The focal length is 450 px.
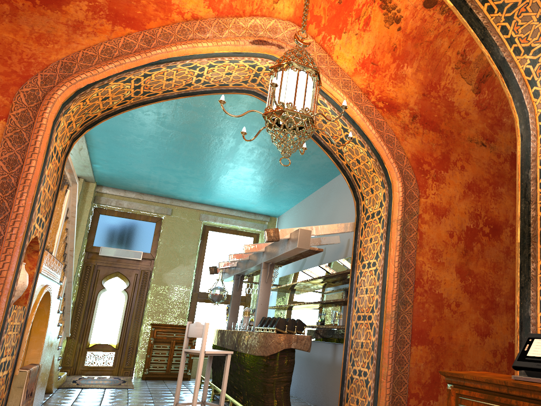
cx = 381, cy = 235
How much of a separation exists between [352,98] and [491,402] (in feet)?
12.9

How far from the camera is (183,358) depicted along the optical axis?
6241mm

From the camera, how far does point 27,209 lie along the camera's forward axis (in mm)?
3801

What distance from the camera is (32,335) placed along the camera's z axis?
18.6 ft

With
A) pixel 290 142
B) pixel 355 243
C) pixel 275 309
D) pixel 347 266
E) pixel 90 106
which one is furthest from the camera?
pixel 275 309

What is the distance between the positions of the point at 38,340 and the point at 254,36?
460 centimetres

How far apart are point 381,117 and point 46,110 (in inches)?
137

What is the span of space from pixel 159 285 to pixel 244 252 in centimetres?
532

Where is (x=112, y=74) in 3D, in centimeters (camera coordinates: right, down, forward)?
(-258, -154, 432)

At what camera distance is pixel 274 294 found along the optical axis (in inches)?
466

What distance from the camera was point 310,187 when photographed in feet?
33.1

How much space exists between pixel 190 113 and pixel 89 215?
5513 mm

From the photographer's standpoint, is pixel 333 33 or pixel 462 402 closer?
pixel 462 402

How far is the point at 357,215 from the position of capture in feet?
21.5

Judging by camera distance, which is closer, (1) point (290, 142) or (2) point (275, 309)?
(1) point (290, 142)

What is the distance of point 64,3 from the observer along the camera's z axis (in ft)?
13.8

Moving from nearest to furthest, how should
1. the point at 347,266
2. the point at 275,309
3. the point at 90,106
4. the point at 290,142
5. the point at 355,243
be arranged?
the point at 290,142 → the point at 90,106 → the point at 355,243 → the point at 347,266 → the point at 275,309

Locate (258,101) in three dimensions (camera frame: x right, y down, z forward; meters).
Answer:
(-1.76, -1.91, 6.44)

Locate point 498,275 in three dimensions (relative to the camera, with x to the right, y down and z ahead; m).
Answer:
(1.68, 0.56, 6.28)

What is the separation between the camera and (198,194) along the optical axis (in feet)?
36.5

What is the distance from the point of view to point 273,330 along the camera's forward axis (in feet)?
20.2

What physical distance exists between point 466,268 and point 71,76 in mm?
4815
